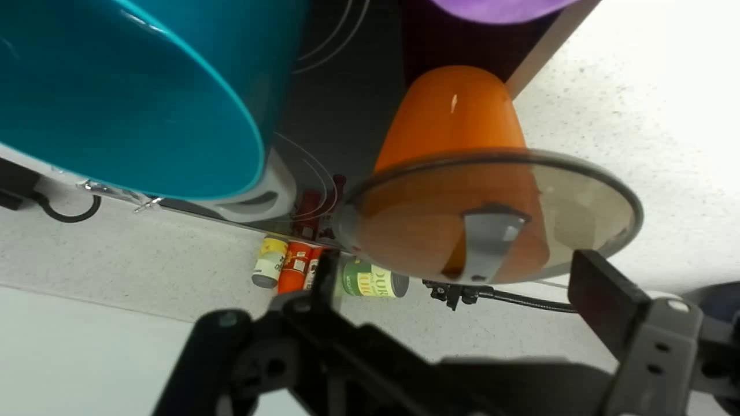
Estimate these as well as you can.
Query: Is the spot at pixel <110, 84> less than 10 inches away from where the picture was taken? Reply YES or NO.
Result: YES
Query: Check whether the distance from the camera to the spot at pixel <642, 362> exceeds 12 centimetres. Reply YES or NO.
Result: NO
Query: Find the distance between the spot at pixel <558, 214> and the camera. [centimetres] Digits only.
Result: 13.3
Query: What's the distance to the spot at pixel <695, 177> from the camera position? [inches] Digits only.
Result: 9.6
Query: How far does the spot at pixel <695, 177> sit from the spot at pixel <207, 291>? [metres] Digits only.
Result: 0.442
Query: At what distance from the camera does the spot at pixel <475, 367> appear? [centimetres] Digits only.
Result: 9.4
